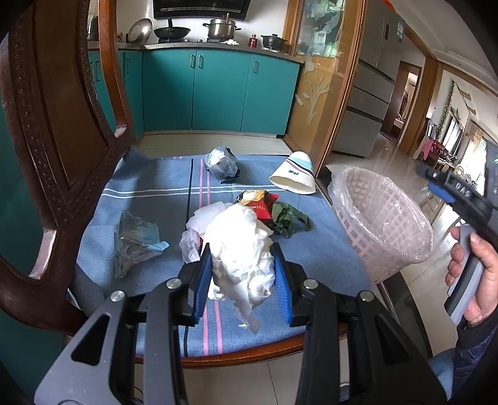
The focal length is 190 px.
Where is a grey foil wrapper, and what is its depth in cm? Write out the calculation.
Pixel: (223, 162)
Opposite edges: (211, 150), (233, 179)
Size in the image = sqrt((233 - 211)**2 + (179 - 150)**2) = 36 px
Real size ~ 7.0 cm
Depth = focal length * real size / size in the image = 190 * 7.0 / 36 = 36.9 cm
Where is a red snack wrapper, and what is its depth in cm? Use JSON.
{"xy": [260, 202], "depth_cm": 28.3}
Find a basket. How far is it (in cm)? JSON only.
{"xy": [382, 224], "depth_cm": 42.5}
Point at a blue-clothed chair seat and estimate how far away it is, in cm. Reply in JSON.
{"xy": [149, 193], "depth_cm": 32.3}
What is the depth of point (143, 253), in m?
0.207
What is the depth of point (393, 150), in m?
2.615
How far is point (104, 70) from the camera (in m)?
0.228
